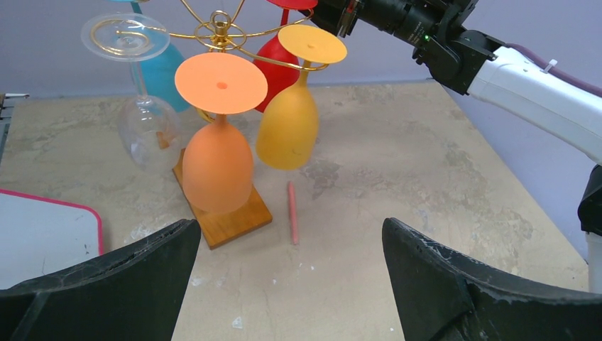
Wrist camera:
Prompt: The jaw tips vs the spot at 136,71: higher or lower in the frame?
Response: In the frame, the jaw tips appear lower than the spot at 136,71.

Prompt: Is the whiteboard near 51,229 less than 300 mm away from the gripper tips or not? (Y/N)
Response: N

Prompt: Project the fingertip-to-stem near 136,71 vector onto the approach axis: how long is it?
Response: Roughly 193 mm ahead of the tips.

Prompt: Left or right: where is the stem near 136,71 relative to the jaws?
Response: Left, as far as I can tell.

